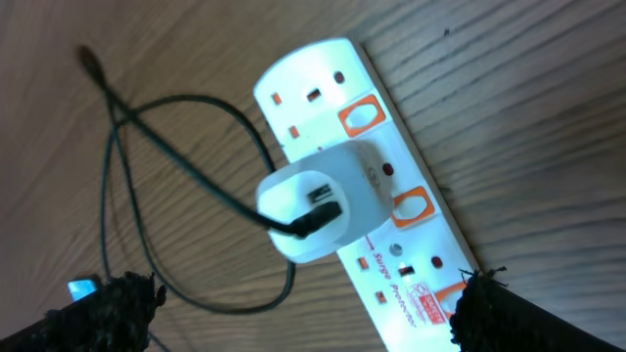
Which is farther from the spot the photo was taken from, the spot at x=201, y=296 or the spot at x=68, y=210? spot at x=68, y=210
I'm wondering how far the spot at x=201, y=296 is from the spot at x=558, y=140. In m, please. 0.304
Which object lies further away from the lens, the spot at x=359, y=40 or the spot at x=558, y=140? spot at x=359, y=40
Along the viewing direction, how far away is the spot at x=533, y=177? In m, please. 0.157
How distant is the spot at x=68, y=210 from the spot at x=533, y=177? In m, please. 0.482
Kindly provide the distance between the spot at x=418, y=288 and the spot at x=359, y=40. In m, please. 0.143
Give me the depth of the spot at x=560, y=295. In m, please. 0.162
